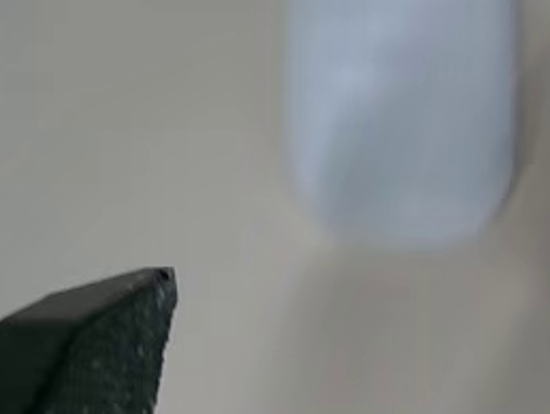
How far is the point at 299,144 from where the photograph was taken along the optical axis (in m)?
0.16

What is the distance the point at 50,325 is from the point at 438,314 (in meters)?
0.09

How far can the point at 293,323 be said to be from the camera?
0.15 meters

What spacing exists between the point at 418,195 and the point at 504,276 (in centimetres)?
2.2

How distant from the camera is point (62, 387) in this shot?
7.1cm

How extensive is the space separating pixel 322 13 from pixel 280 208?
0.04 meters

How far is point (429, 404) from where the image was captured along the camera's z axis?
0.14 meters

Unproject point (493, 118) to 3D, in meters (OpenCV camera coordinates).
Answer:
(0.041, -0.017, 0.154)

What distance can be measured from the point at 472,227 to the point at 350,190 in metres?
0.02

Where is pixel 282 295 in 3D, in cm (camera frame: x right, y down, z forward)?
(0.2, 1.6, 15.2)

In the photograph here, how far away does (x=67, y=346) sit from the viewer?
0.243ft

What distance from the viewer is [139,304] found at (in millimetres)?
92

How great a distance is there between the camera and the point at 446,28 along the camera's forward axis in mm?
158

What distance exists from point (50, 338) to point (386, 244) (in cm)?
8.6

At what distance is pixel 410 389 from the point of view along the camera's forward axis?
0.475 feet

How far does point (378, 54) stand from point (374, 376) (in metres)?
0.06

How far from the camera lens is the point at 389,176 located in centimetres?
15.4

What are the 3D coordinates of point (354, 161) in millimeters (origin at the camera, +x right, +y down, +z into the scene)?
(15, -8, 155)
